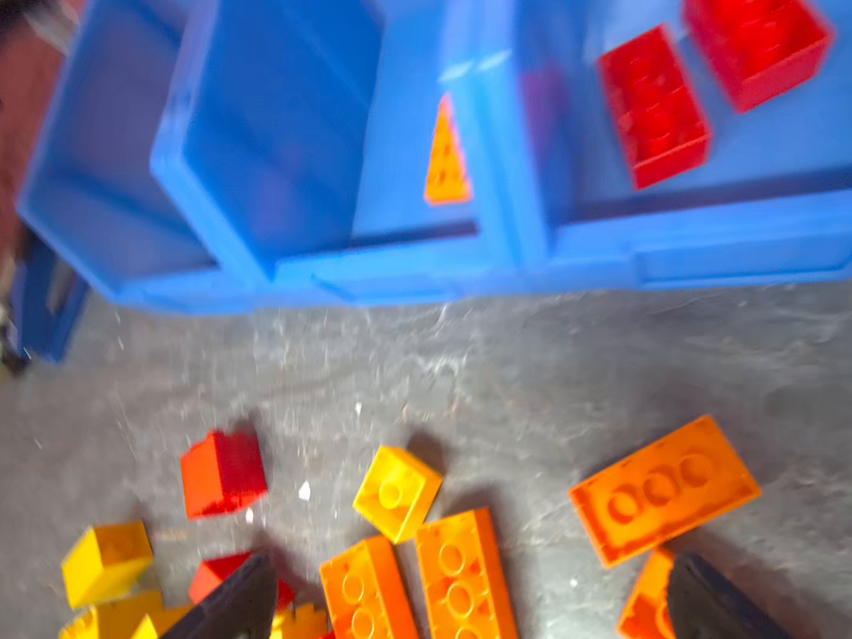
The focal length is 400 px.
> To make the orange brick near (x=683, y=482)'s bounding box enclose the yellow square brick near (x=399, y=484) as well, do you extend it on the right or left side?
left
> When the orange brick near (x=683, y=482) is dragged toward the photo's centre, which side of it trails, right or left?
right
